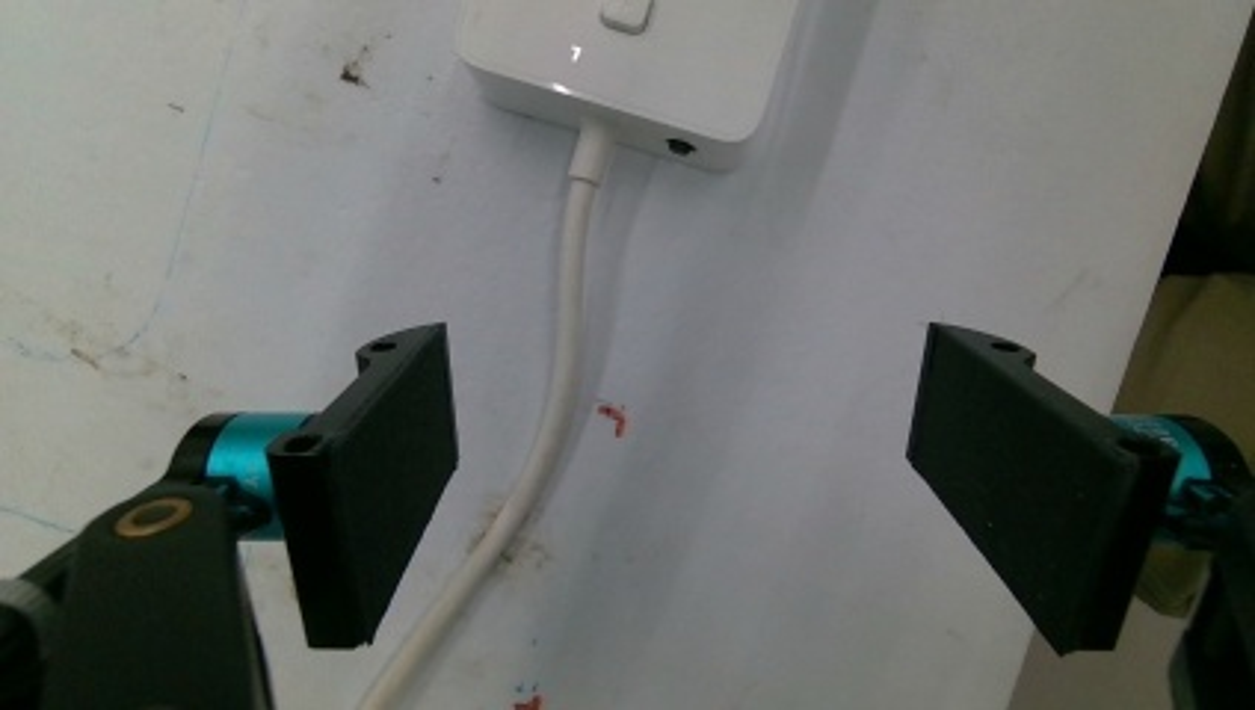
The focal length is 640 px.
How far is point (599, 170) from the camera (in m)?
0.185
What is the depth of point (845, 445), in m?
0.199
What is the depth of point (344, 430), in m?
0.073
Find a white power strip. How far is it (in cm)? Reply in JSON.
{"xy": [661, 66], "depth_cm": 17.0}
